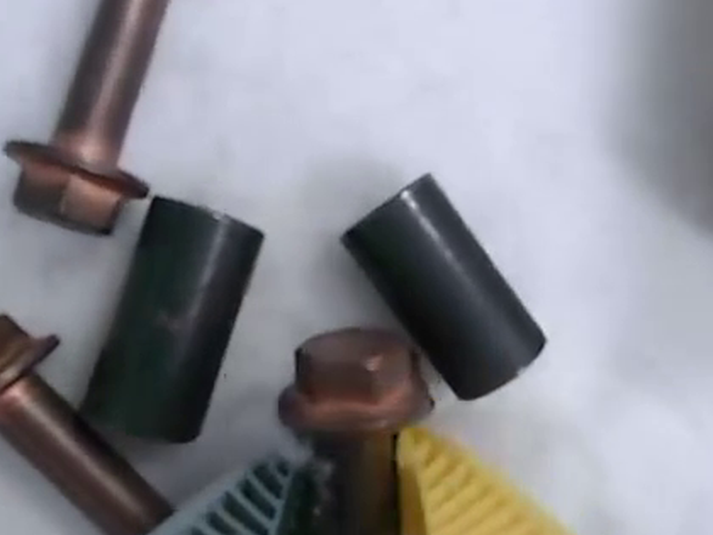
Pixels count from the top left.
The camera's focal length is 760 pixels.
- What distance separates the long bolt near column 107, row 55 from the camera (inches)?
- Relative to the camera, the long bolt near column 107, row 55 sits at a depth of 4.5 inches.
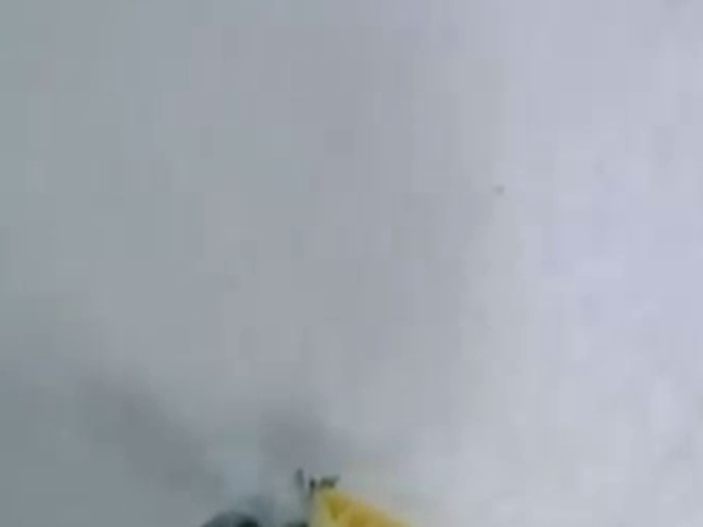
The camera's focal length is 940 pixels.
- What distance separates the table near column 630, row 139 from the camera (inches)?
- Relative to the camera, the table near column 630, row 139 sits at a depth of 4.9 inches.
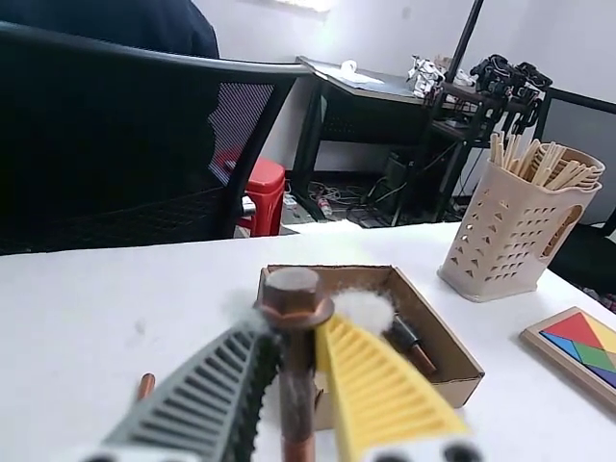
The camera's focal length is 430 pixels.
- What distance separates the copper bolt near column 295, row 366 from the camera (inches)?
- Relative to the camera, the copper bolt near column 295, row 366 sits at a depth of 4.7 inches.
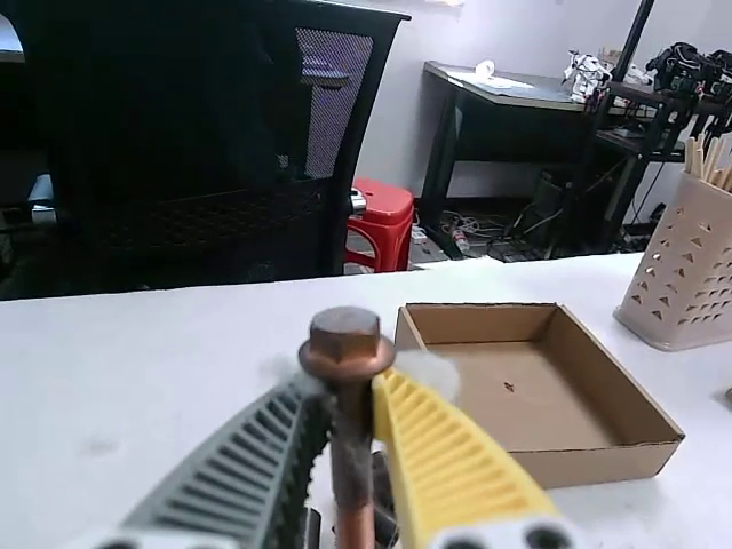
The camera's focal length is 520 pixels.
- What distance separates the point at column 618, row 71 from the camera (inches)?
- Relative to the camera, the point at column 618, row 71 sits at a depth of 81.7 inches.
